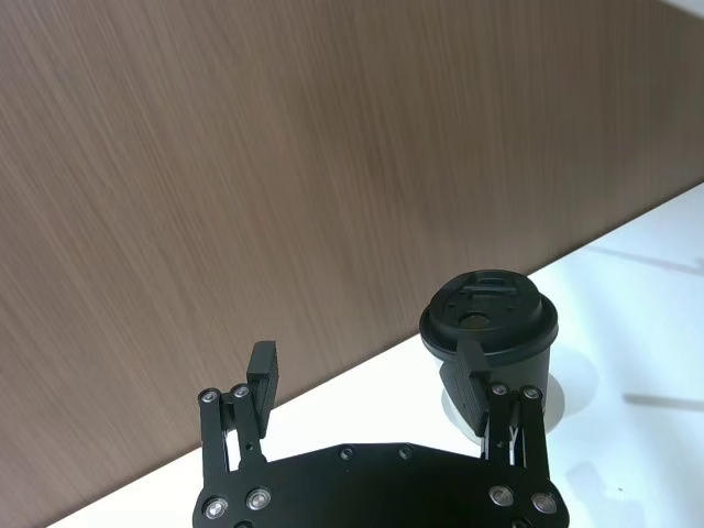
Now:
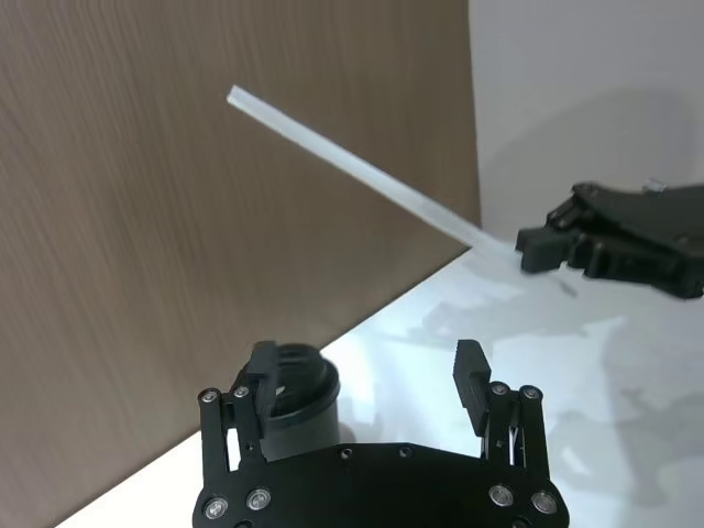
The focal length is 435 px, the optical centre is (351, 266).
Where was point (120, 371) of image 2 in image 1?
[309, 285]
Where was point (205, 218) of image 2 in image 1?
[395, 125]
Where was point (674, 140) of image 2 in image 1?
out of view
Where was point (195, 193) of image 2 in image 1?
[386, 95]
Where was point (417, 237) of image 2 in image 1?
[649, 152]
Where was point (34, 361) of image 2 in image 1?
[236, 268]
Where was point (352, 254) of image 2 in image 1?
[562, 173]
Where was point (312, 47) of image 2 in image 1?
out of view
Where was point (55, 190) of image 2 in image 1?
[250, 95]
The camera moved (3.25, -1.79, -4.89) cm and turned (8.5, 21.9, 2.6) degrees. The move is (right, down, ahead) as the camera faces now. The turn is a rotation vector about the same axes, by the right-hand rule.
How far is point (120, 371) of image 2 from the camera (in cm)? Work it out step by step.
Match in image 1: (309, 285)
Lens distortion: small
Corrected for the turn = (309, 285) rotated by (-8.5, -21.9, -2.6) degrees = (125, 364)
Parallax in y = 364 - 371 = -7 px, too small to triangulate
Depth ≈ 39.6 cm
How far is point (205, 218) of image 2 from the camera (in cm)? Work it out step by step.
Match in image 1: (395, 125)
Lens distortion: small
Corrected for the turn = (395, 125) rotated by (-8.5, -21.9, -2.6) degrees = (221, 192)
Parallax in y = 192 - 218 = -26 px
Pixels from centre = 192 - 266 = -74 px
Depth = (focal length * move down - pixels from centre * move ahead) / parallax = (435 * (-1.79) - (-74) * (-4.89)) / (-26) = (-778.65 - 361.86) / (-26) = -1140.51 / (-26) = 43.9 cm
